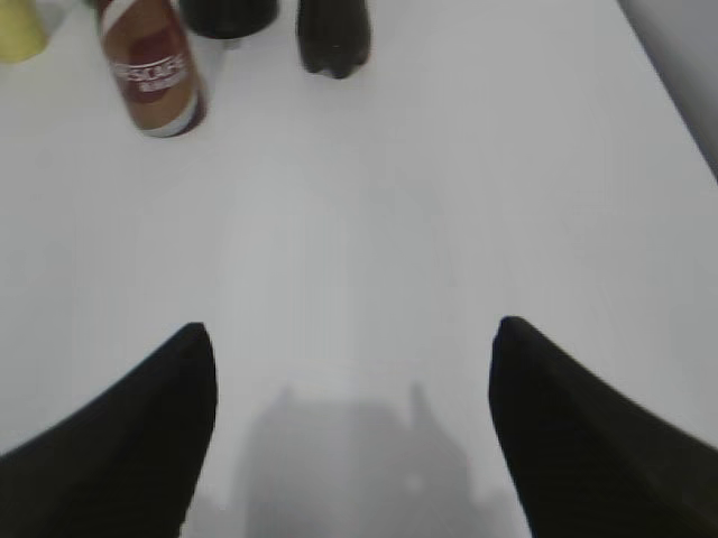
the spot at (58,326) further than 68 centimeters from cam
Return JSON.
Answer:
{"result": false}
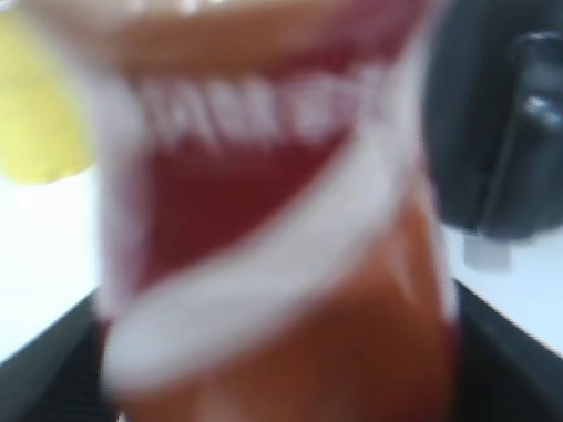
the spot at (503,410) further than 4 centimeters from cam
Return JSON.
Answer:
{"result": true}
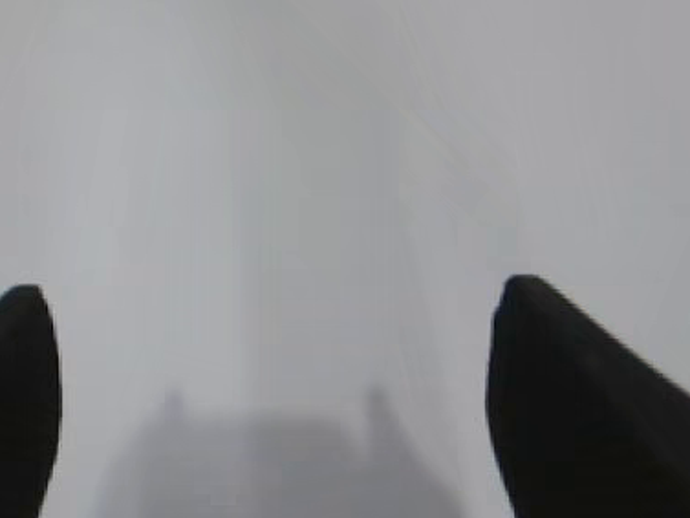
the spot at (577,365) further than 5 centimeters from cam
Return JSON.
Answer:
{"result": true}
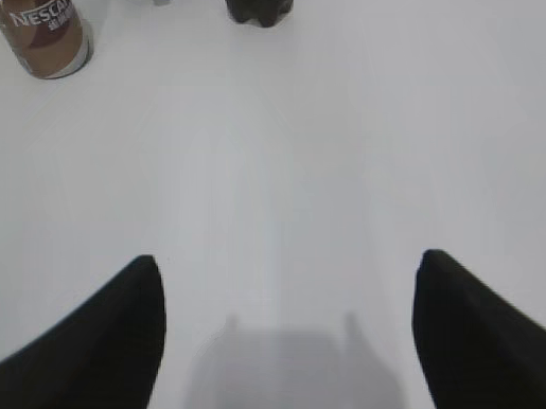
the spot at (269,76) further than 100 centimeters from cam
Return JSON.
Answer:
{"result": false}
